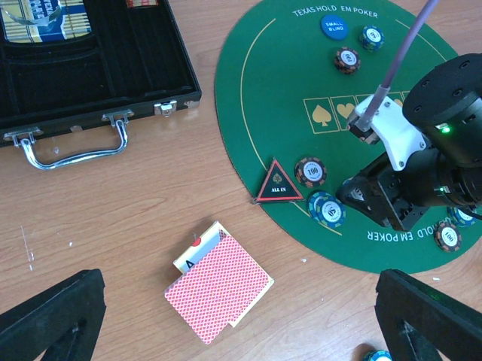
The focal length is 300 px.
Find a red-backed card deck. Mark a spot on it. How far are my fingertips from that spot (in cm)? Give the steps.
Where the fingertips would meet: pixel (240, 287), depth ~ 9.5 cm
Red-backed card deck: pixel (216, 292), depth ~ 29.5 cm
Ahead = object depth - fingertip depth = 29.5 - 9.5 = 20.0 cm
Right of the fingertips ~ -2.2 cm
Down from the fingertips ~ 7.7 cm
Distance = sqrt(ahead**2 + right**2 + down**2) = sqrt(20.0**2 + (-2.2)**2 + 7.7**2) = 21.5 cm
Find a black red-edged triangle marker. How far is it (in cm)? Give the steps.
Location: (279, 188)
Edges: (276, 160), (278, 201)
Apparent span = sqrt((278 - 276)**2 + (201 - 160)**2) = 41 px
True span ~ 5.3 cm
Depth = focal length * true span / apparent span = 300 * 5.3 / 41 = 38.8 cm
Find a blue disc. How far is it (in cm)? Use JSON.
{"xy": [334, 25], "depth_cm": 47.8}
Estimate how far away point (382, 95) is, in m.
0.266
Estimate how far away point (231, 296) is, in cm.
29.8
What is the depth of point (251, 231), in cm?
35.4
